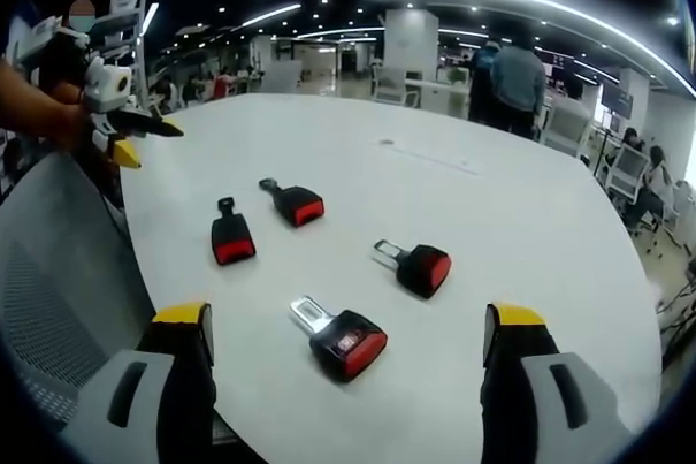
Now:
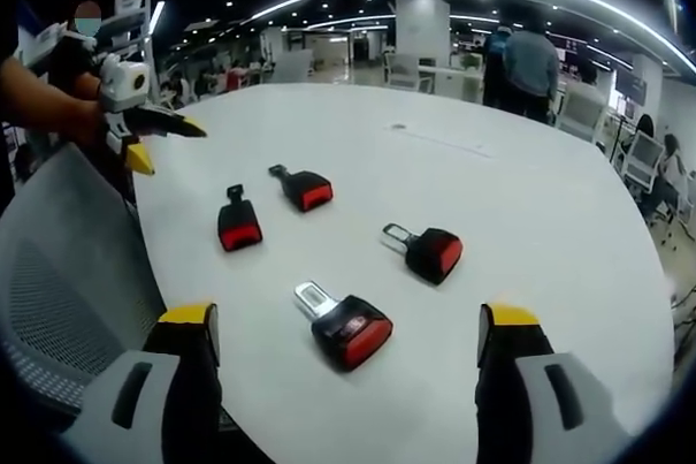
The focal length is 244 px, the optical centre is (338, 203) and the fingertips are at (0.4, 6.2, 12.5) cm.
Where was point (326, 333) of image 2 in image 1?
[325, 347]
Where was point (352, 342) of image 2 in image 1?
[350, 355]
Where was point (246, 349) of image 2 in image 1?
[245, 362]
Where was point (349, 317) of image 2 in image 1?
[345, 330]
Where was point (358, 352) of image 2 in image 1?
[355, 365]
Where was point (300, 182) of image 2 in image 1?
[292, 197]
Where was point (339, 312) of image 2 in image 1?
[336, 326]
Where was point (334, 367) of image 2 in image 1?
[331, 379]
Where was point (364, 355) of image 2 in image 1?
[360, 367]
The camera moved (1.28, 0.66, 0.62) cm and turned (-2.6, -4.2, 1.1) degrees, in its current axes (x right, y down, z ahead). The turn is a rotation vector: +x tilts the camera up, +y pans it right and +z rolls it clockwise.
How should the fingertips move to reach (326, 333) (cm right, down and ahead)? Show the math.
Same point in image 1: (325, 347)
Lens distortion: noticeable, but triangulation still works here
Corrected for the turn = (325, 347) rotated by (2.6, 4.2, -1.1) degrees = (346, 332)
Disparity in x = 346 - 326 = 20 px
Pixels from centre = 346 - 338 = 8 px
Depth = (focal length * move right - pixels from centre * move ahead) / disparity = (244 * 1.28 - 8 * 0.62) / 20 = (312.32 - 4.96) / 20 = 307.36 / 20 = 15.4 cm
Right of the camera ≈ -0.8 cm
Down from the camera ≈ 9.2 cm
From the fingertips = (right, down, depth) - fingertips = (-0.8, 9.2, 15.4) - (0.4, 6.2, 12.5) = (-1.2, 3.0, 2.9) cm
Between the fingers? no
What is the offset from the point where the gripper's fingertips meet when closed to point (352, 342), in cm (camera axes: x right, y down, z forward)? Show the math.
Same point in image 1: (350, 355)
Lens distortion: noticeable, but triangulation still works here
Corrected for the turn = (350, 355) rotated by (2.6, 4.2, -1.1) degrees = (370, 341)
Disparity in x = 370 - 352 = 18 px
Pixels from centre = 370 - 338 = 32 px
Depth = (focal length * move right - pixels from centre * move ahead) / disparity = (244 * 1.28 - 32 * 0.62) / 18 = (312.32 - 19.84) / 18 = 292.48 / 18 = 16.2 cm
Right of the camera ≈ 1.1 cm
Down from the camera ≈ 10.5 cm
From the fingertips = (right, down, depth) - fingertips = (1.1, 10.5, 16.2) - (0.4, 6.2, 12.5) = (0.7, 4.3, 3.7) cm
Between the fingers? no
